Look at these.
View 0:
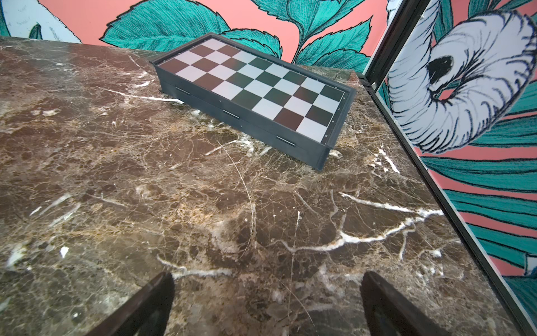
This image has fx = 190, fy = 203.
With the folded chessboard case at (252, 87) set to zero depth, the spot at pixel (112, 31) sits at 9.8 centimeters.
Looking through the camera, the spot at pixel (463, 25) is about 27.8 centimeters away.
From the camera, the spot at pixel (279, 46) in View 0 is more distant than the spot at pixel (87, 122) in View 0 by 15.3 centimeters.
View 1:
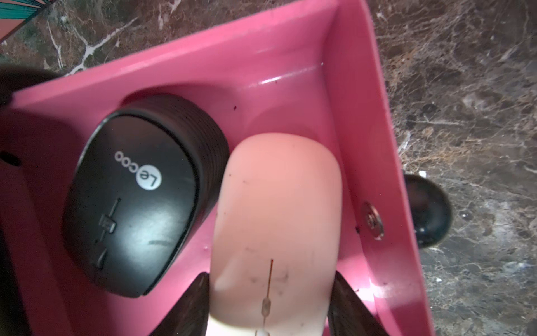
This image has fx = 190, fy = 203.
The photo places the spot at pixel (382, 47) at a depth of 17.3 centimeters.
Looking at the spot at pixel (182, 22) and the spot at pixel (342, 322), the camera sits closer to the spot at pixel (342, 322).
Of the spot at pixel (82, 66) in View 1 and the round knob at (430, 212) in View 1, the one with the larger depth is the spot at pixel (82, 66) in View 1.
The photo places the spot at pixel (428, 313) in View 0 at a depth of 15.2 centimeters.
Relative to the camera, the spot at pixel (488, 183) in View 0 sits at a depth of 24.8 centimeters.
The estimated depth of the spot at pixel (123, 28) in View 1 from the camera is 25.4 centimeters.
